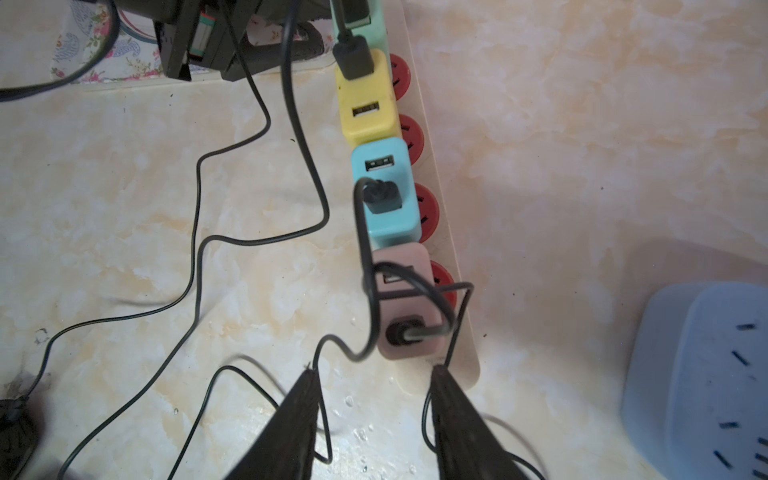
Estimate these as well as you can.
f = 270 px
the pink adapter at pixel <406, 303> camera depth: 3.8 inches.
left or right the pink adapter at pixel <406, 303>: Right.
fingertips to the cream power strip at pixel <467, 365>: 2.8 inches.
